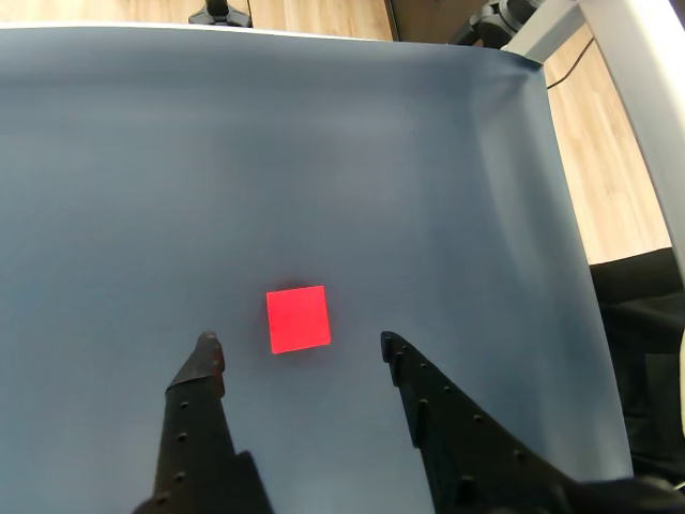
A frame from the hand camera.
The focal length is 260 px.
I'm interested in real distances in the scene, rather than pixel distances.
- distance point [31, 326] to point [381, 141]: 267 millimeters.
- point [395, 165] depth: 223 millimeters.
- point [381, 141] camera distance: 225 millimeters.
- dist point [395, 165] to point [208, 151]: 147 millimeters.
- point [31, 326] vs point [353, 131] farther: Point [353, 131].
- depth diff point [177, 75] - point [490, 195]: -43 millimeters.
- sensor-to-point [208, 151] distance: 191 millimeters.
